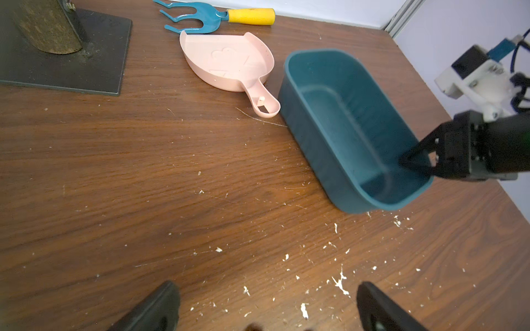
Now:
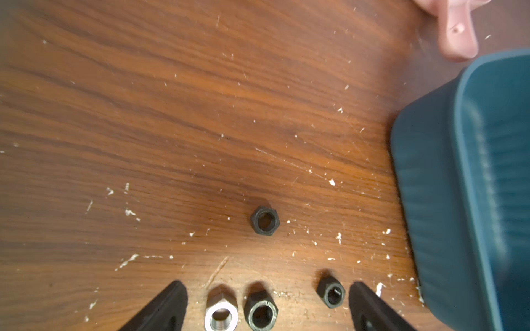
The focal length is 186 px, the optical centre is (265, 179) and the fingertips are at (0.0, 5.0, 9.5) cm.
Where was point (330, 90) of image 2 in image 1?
[186, 182]
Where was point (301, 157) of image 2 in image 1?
[181, 247]
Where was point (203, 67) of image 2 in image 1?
[60, 231]
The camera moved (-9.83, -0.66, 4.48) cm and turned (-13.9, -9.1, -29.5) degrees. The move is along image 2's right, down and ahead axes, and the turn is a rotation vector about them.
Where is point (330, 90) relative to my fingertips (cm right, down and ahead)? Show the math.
In image 1: (186, 182)
Lens distortion: small
Without the rotation = (186, 182) rotated by (13.9, 9.1, 29.5) degrees = (235, 107)
Parallax in x = 235 - 330 = -95 px
Pixels from centre = 235 - 265 = -30 px
Depth = (focal length × move right - pixels from centre × move ahead) / parallax = (186 × (-9.83) - (-30) × 4.48) / (-95) = (-1828.38 - (-134.4)) / (-95) = -1693.98 / (-95) = 17.8 cm
Right of the camera ≈ 6.3 cm
Down from the camera ≈ -8.1 cm
From the fingertips = (right, down, depth) - fingertips = (6.3, -8.1, 17.8) - (0.0, 5.0, 9.5) = (6.3, -13.1, 8.3) cm
Would the fingertips close on that exact spot? no
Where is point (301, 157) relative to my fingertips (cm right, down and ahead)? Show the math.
In image 1: (181, 247)
Lens distortion: small
Without the rotation = (181, 247) rotated by (13.9, 9.1, 29.5) degrees = (206, 161)
Parallax in x = 206 - 301 = -95 px
Pixels from centre = 206 - 265 = -59 px
Depth = (focal length × move right - pixels from centre × move ahead) / parallax = (186 × (-9.83) - (-59) × 4.48) / (-95) = (-1828.38 - (-264.32)) / (-95) = -1564.06 / (-95) = 16.5 cm
Right of the camera = (x - centre x) × depth / focal length = (301 - 265) × 16.5 / 186 = 3.2 cm
Down from the camera = (y - centre y) × depth / focal length = (157 - 179) × 16.5 / 186 = -2.0 cm
From the fingertips = (right, down, depth) - fingertips = (3.2, -2.0, 16.5) - (0.0, 5.0, 9.5) = (3.2, -7.0, 7.0) cm
Would the fingertips close on that exact spot? no
